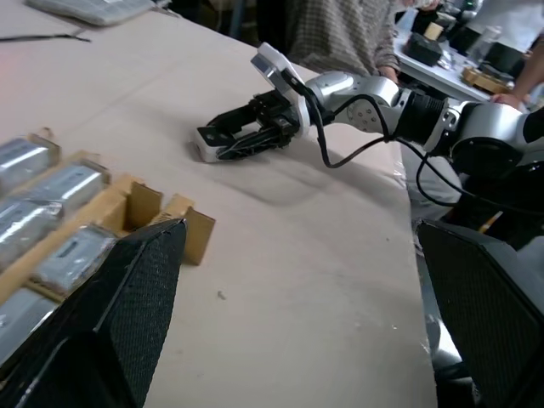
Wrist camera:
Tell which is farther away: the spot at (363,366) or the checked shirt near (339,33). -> The checked shirt near (339,33).
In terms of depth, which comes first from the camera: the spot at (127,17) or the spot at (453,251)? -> The spot at (453,251).
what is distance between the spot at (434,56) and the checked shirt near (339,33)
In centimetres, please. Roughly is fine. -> Around 53 centimeters.
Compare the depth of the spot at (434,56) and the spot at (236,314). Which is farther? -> The spot at (434,56).
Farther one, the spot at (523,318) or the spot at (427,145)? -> The spot at (427,145).
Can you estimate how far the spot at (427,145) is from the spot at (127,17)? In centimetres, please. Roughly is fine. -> Around 55 centimeters.
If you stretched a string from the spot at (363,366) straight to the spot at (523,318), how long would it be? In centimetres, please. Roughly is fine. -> Around 21 centimeters.
